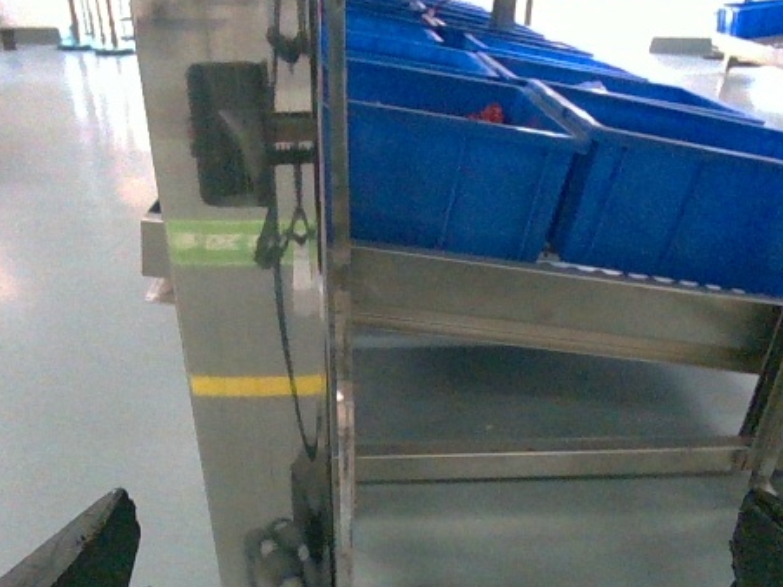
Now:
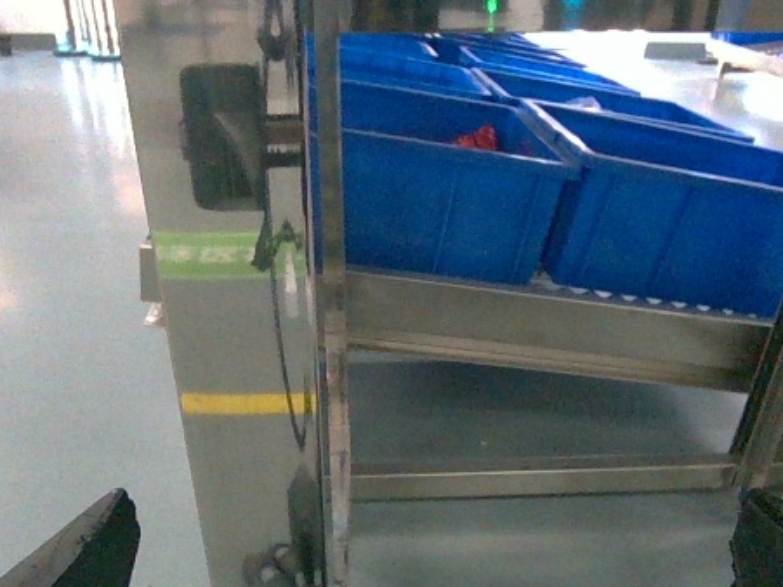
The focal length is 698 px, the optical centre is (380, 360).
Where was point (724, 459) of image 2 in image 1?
[734, 441]
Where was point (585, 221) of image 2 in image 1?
[594, 198]
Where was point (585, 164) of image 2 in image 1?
[595, 137]
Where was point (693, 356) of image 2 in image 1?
[703, 336]
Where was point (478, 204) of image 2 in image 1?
[484, 179]
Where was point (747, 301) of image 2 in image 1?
[759, 280]
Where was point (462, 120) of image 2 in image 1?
[469, 99]
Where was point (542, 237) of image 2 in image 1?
[550, 214]
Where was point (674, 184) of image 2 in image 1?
[684, 160]
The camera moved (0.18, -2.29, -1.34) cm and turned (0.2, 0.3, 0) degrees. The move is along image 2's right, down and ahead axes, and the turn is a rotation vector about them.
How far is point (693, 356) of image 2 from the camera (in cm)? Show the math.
Same point in image 1: (703, 336)
Lens distortion: small
Corrected for the turn = (703, 336) rotated by (-0.2, -0.3, 0) degrees = (699, 338)
Parallax in y = 338 - 356 = -18 px
Pixels from centre = 338 - 360 = -22 px
Depth = (focal length * move down - pixels from centre * move ahead) / parallax = (698 * (-2.29) - (-22) * (-1.34)) / (-18) = (-1598.42 - 29.48) / (-18) = -1627.9 / (-18) = 90.4 cm
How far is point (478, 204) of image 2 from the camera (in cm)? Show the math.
Same point in image 1: (484, 179)
Lens distortion: small
Corrected for the turn = (484, 179) rotated by (-0.2, -0.3, 0) degrees = (480, 182)
Parallax in y = 182 - 204 = -22 px
Pixels from centre = 182 - 360 = -178 px
Depth = (focal length * move down - pixels from centre * move ahead) / parallax = (698 * (-2.29) - (-178) * (-1.34)) / (-22) = (-1598.42 - 238.52) / (-22) = -1836.94 / (-22) = 83.5 cm
